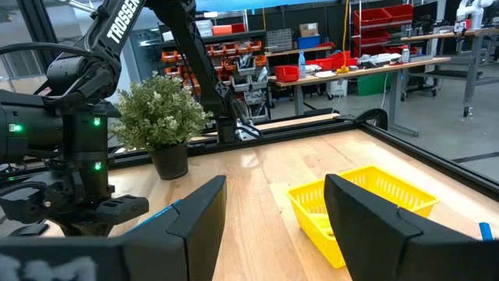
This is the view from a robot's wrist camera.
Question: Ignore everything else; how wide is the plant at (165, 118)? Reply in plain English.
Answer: The plant at (165, 118) measures 157mm across.

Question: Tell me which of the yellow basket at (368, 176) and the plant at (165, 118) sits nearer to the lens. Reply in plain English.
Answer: From the camera's viewpoint, the closer of the yellow basket at (368, 176) and the plant at (165, 118) is the yellow basket.

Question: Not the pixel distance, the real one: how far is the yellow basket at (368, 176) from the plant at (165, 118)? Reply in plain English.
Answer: The actual distance between the yellow basket at (368, 176) and the plant at (165, 118) is close to 361mm.

